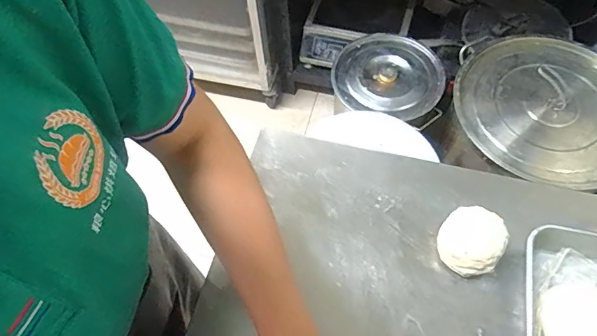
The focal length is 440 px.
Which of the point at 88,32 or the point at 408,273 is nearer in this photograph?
the point at 88,32

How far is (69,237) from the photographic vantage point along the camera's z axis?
0.798ft

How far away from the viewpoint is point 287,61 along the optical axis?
1.64 m

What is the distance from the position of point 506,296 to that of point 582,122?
0.79 m

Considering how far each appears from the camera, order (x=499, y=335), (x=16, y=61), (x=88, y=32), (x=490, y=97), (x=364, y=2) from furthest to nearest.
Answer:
1. (x=364, y=2)
2. (x=490, y=97)
3. (x=499, y=335)
4. (x=88, y=32)
5. (x=16, y=61)

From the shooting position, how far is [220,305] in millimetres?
518

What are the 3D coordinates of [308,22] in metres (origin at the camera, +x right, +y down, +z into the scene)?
(0.036, -0.508, 1.559)

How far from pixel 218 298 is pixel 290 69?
4.133 ft

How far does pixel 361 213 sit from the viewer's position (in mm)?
582

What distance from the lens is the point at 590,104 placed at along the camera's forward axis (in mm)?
1162

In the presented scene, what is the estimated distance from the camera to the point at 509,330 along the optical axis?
49.9 cm

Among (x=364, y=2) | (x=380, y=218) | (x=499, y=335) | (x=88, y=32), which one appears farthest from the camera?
(x=364, y=2)

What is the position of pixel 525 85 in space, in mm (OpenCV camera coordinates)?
(594, -214, 1158)

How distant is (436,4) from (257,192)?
1.58 metres

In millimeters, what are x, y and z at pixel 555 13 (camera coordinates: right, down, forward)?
(831, -497, 1437)

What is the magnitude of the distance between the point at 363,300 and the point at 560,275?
0.23 meters

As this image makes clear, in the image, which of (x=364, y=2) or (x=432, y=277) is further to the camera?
(x=364, y=2)

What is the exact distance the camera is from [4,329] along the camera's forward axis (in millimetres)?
222

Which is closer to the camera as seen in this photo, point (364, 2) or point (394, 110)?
point (394, 110)

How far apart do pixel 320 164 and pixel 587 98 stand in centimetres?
93.4

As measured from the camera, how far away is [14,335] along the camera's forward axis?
8.90 inches

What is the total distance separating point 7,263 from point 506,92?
1.21 metres

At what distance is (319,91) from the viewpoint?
5.650ft
